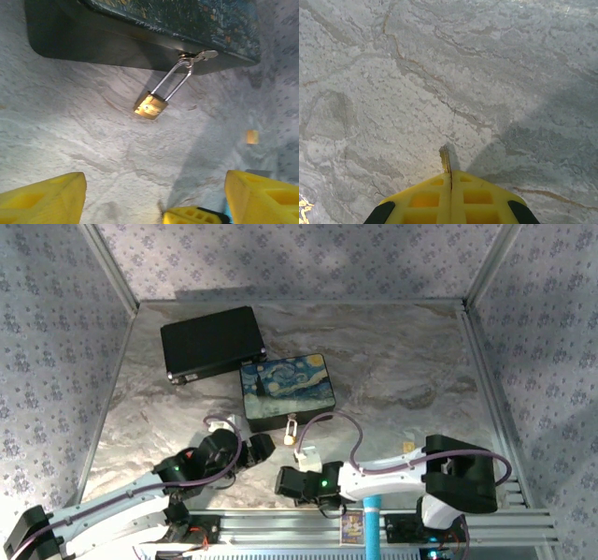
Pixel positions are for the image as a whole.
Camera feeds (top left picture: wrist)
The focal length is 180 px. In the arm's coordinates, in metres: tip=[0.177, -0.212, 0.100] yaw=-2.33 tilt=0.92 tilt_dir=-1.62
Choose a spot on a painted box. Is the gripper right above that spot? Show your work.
Painted box: at (140, 18)
Where the gripper would land: (81, 160)
Gap right in the image ≈ -0.008 m, after correcting for the viewing angle (in raw pixels, the point is right of the landing spot)
Gap up in the image ≈ 0.085 m
Image right, in the arm's axes = (cos(yaw), sin(yaw)) = (cos(-2.33), sin(-2.33)) = (-0.688, -0.725)
Image up, in the arm's axes = (-sin(yaw), cos(yaw)) = (0.725, -0.688)
Move = gap right · image right + gap up · image up = -0.008 · (-0.688, -0.725) + 0.085 · (0.725, -0.688) = (0.067, -0.053) m
Target = tip + move = (0.177, -0.212) + (0.067, -0.053) = (0.244, -0.265) m
Distance to move = √(0.067² + (-0.053)²) = 0.085 m
Lined up (within 0.02 m)? 0.085 ≥ 0.02, so no
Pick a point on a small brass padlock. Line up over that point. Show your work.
Small brass padlock: at (150, 105)
Where the gripper would land: (81, 160)
Gap right in the image ≈ 0.061 m
Gap up in the image ≈ 0.051 m
Image right, in the arm's axes = (cos(yaw), sin(yaw)) = (cos(-2.33), sin(-2.33)) = (-0.688, -0.725)
Image up, in the arm's axes = (-sin(yaw), cos(yaw)) = (0.725, -0.688)
Move = gap right · image right + gap up · image up = 0.061 · (-0.688, -0.725) + 0.051 · (0.725, -0.688) = (-0.005, -0.079) m
Target = tip + move = (0.177, -0.212) + (-0.005, -0.079) = (0.172, -0.291) m
Distance to move = √((-0.005)² + (-0.079)²) = 0.079 m
Lined up to begin with (within 0.02 m)? 0.079 ≥ 0.02, so no
